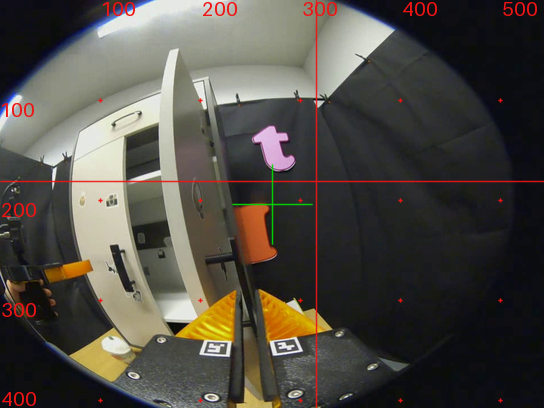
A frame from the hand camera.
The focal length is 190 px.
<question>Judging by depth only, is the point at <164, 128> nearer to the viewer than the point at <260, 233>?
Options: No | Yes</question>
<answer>Yes</answer>
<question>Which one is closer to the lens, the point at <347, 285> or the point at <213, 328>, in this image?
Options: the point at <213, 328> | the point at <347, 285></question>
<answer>the point at <213, 328></answer>
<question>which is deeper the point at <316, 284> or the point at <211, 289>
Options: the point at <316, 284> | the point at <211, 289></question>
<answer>the point at <316, 284></answer>
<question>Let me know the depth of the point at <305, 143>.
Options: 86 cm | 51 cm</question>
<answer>86 cm</answer>
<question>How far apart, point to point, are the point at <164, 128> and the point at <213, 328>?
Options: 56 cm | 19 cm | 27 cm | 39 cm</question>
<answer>19 cm</answer>
